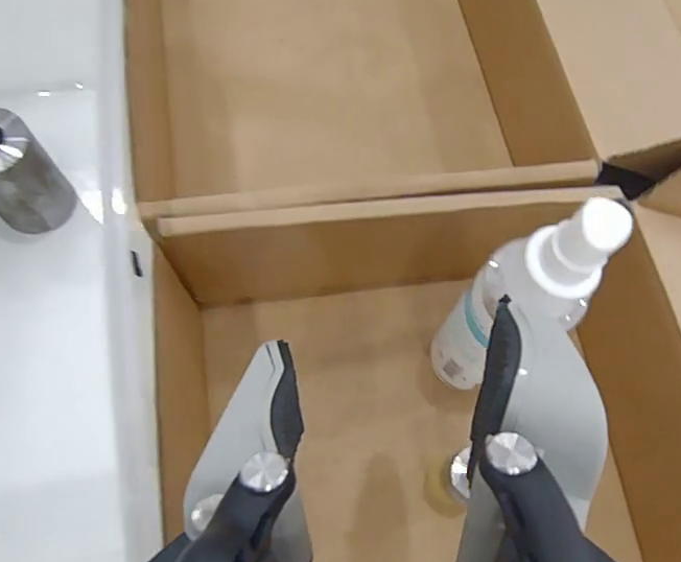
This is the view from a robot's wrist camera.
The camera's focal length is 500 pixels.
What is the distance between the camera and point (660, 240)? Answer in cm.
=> 22.4
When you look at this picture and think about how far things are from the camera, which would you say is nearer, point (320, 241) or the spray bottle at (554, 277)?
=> spray bottle at (554, 277)
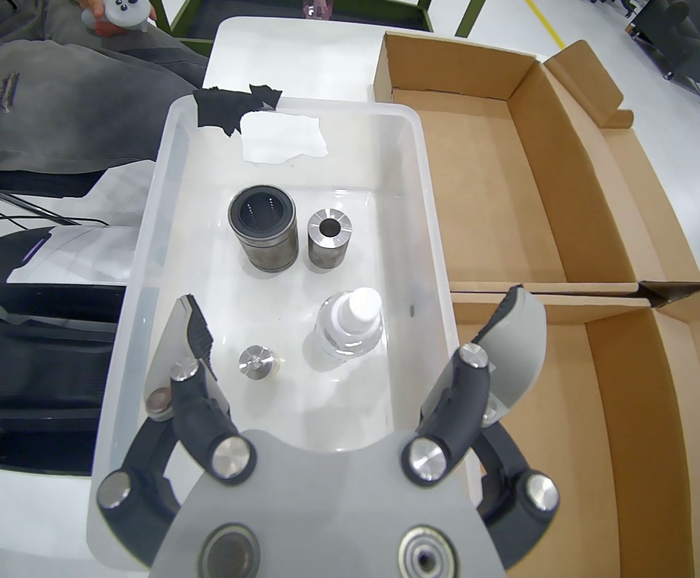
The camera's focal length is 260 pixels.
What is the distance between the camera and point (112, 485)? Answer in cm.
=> 6.1
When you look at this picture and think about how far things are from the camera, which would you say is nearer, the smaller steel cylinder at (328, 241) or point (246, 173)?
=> smaller steel cylinder at (328, 241)
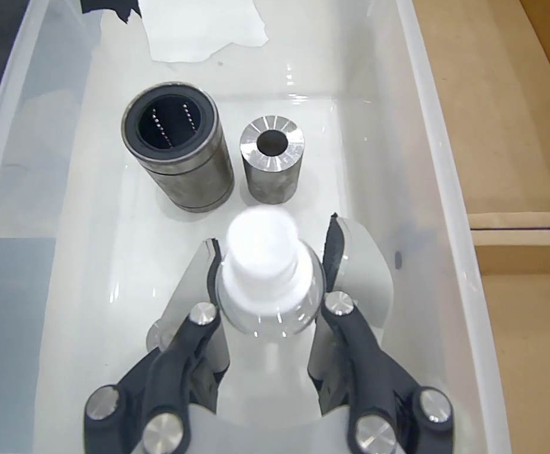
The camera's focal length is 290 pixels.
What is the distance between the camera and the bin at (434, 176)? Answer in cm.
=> 11.3
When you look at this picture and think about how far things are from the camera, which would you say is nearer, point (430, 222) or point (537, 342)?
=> point (430, 222)
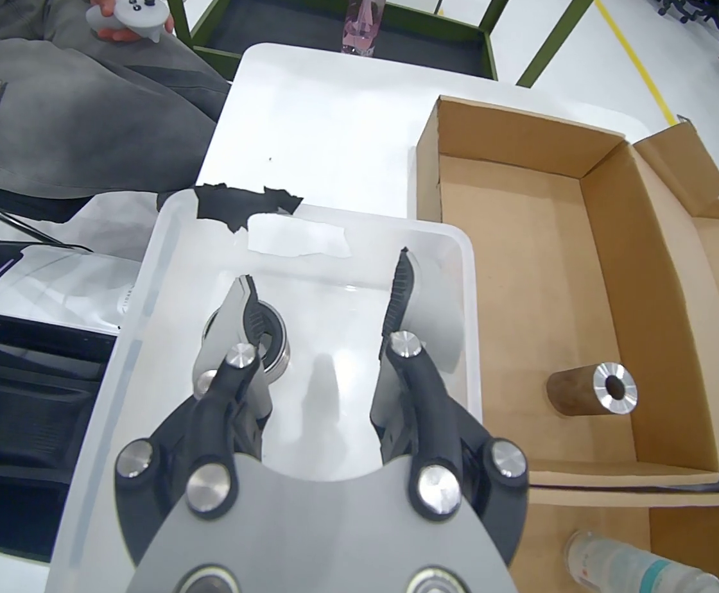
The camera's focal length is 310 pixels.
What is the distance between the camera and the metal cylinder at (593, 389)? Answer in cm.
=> 23.5
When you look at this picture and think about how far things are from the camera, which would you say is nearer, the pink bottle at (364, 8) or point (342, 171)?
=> point (342, 171)
